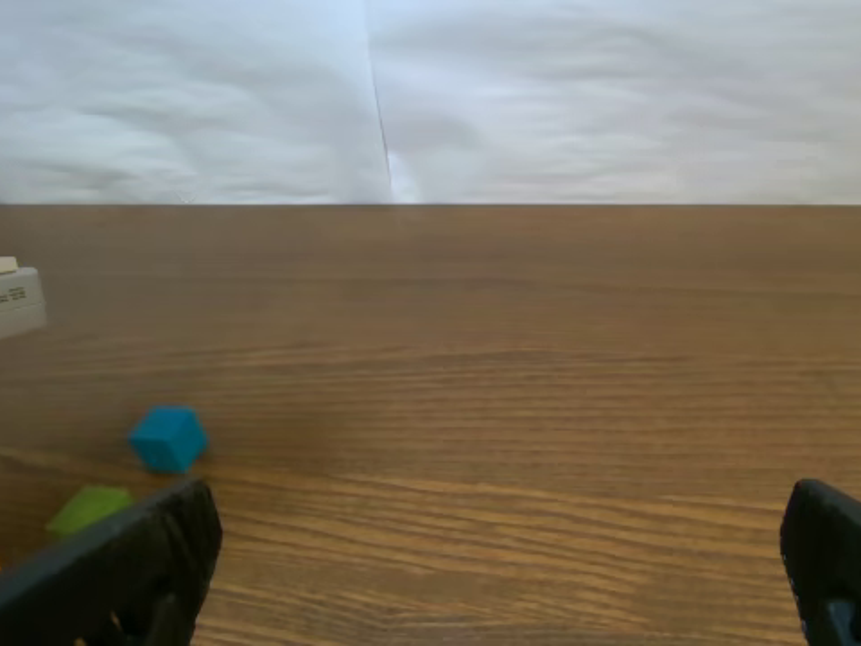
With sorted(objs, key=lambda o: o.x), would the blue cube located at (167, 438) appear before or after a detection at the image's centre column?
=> before
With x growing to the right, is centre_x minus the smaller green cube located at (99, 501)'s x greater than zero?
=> yes
